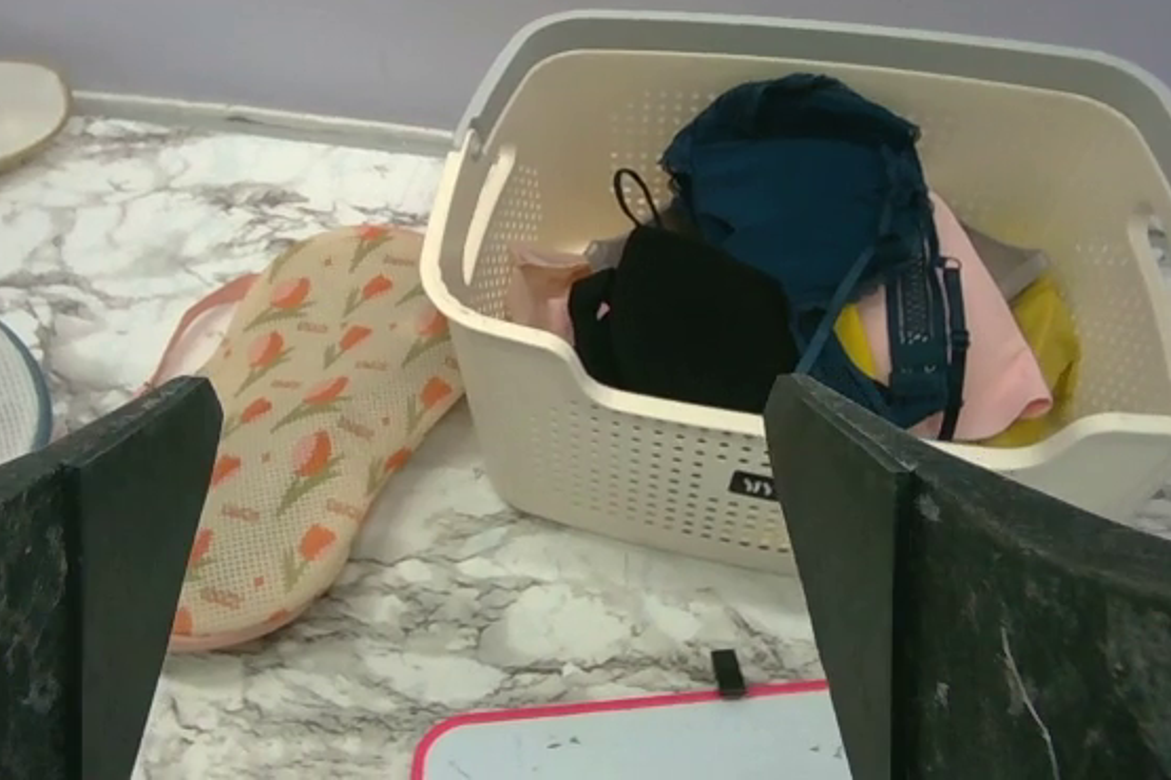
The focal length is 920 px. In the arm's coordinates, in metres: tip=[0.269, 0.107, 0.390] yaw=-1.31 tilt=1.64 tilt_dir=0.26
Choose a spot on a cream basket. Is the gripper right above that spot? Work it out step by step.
Cream basket: pixel (640, 464)
Where the gripper would land: below the picture
Error right in the picture ≈ 0.050 m
Error up in the picture ≈ 0.160 m
Picture right, in the arm's axes = (cos(yaw), sin(yaw)) = (cos(-1.31), sin(-1.31)) = (0.258, -0.966)
Picture up, in the arm's axes = (-sin(yaw), cos(yaw)) = (0.966, 0.258)
Move = error right × picture right + error up × picture up = 0.050 × (0.258, -0.966) + 0.160 × (0.966, 0.258) = (0.167, -0.007) m
Target = tip + move = (0.269, 0.107) + (0.167, -0.007) = (0.436, 0.100) m
Distance to move = √(0.167² + (-0.007)²) = 0.167 m
Lined up (within 0.02 m)? 0.167 ≥ 0.02, so no
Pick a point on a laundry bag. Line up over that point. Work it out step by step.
Laundry bag: pixel (313, 464)
Where the gripper would land: below the picture
Error right in the picture ≈ -0.132 m
Error up in the picture ≈ 0.199 m
Picture right, in the arm's axes = (cos(yaw), sin(yaw)) = (cos(-1.31), sin(-1.31)) = (0.258, -0.966)
Picture up, in the arm's axes = (-sin(yaw), cos(yaw)) = (0.966, 0.258)
Move = error right × picture right + error up × picture up = -0.132 × (0.258, -0.966) + 0.199 × (0.966, 0.258) = (0.158, 0.179) m
Target = tip + move = (0.269, 0.107) + (0.158, 0.179) = (0.427, 0.286) m
Distance to move = √(0.158² + 0.179²) = 0.239 m
Lined up before the move (within 0.02 m)? 0.239 ≥ 0.02, so no
